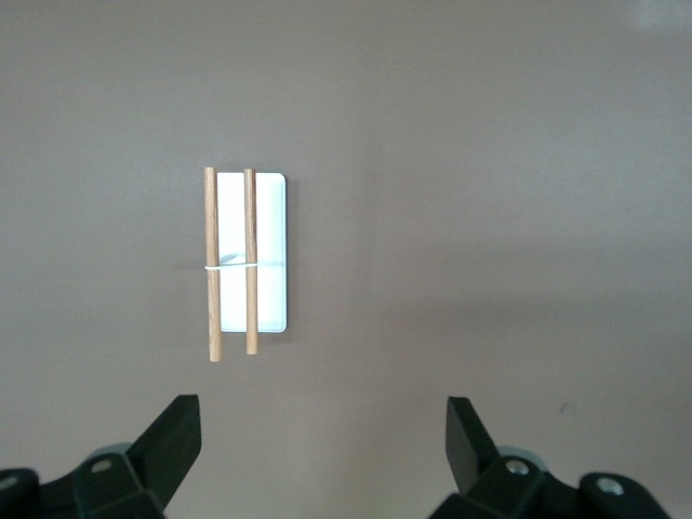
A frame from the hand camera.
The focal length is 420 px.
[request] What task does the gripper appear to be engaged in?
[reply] Possibly approaching the sticks to grasp them.
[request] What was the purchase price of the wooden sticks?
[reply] The price of the sticks cannot be determined from the photo.
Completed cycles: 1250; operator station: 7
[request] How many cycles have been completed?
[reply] 1250 cycles.
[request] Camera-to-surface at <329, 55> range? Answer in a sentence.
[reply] It's 605 mm away.
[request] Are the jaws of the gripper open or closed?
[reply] The jaws of the gripper are open.
